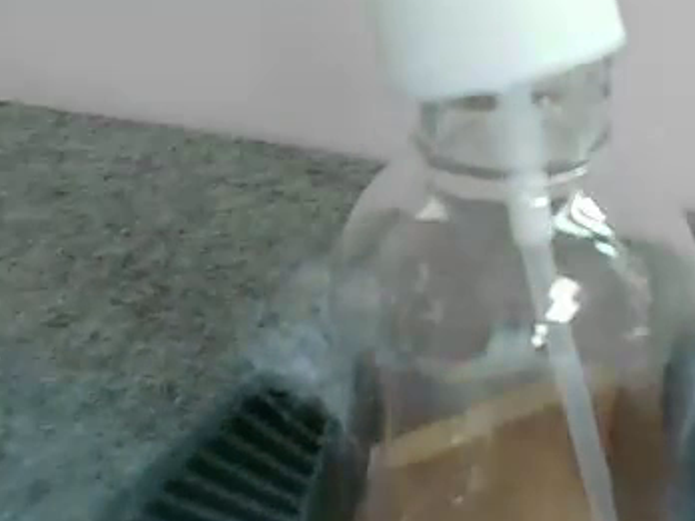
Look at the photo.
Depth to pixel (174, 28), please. 275 mm.
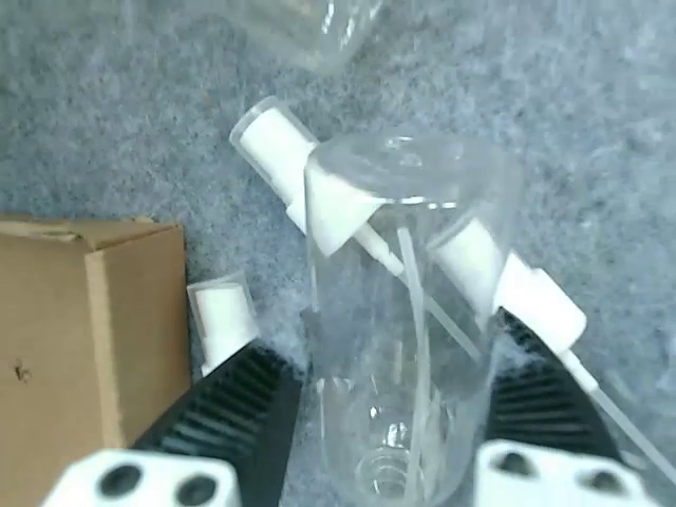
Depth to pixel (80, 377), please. 165 mm.
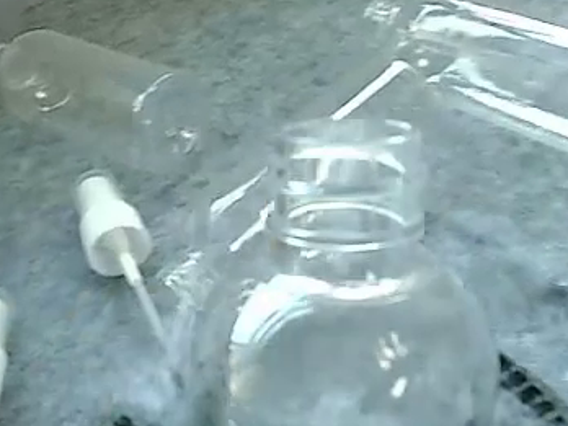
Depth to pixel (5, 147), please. 326 mm.
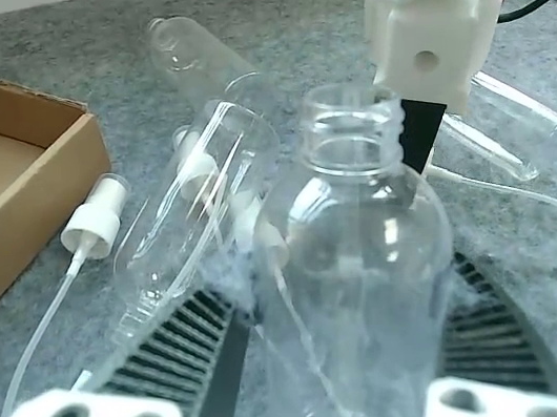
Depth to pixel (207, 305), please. 112 mm.
